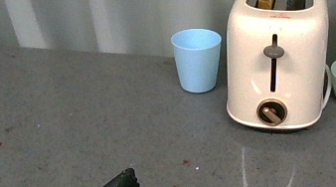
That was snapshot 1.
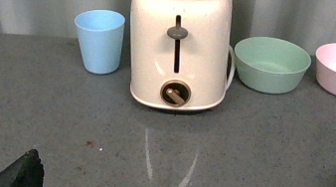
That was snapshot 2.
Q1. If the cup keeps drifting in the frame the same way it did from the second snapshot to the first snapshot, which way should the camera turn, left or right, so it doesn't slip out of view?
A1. Right

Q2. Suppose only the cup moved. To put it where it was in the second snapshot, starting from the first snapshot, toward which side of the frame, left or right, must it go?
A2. Left

